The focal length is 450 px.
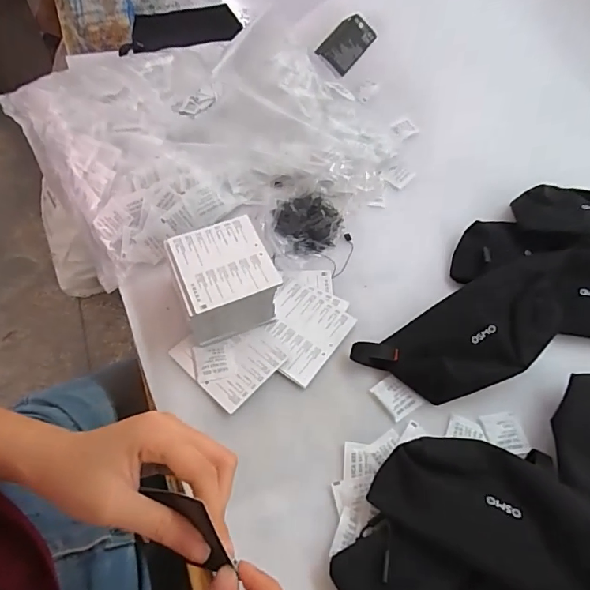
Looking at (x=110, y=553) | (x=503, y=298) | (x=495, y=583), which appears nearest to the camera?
(x=495, y=583)

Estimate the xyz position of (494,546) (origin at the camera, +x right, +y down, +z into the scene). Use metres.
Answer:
(0.154, 0.194, 0.352)

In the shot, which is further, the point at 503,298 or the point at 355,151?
the point at 355,151

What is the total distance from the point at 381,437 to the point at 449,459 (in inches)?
2.64

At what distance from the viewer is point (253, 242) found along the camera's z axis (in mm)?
468

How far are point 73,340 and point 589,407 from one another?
4.068 feet

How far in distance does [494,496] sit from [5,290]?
146.3cm

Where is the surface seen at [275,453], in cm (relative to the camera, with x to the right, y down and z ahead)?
(-1.9, 15.0, 42.2)

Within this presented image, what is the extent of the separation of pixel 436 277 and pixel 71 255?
1.083 m

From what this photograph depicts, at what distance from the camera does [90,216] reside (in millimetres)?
535

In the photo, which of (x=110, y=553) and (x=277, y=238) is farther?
(x=277, y=238)

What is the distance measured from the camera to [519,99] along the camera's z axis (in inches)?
40.66

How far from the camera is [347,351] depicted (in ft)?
1.580

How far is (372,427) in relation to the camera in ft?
1.447

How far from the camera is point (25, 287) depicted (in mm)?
1361

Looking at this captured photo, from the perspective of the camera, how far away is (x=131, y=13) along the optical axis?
2.710 feet

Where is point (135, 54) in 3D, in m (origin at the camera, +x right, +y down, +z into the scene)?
(-0.248, -0.373, 0.681)

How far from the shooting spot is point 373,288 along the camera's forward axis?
53.6 cm

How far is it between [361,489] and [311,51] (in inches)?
26.44

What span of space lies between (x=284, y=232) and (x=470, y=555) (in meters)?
0.371

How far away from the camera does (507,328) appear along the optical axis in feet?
1.508

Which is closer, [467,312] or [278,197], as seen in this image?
[467,312]

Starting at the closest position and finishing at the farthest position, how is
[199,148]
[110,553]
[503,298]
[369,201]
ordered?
[110,553] < [503,298] < [199,148] < [369,201]
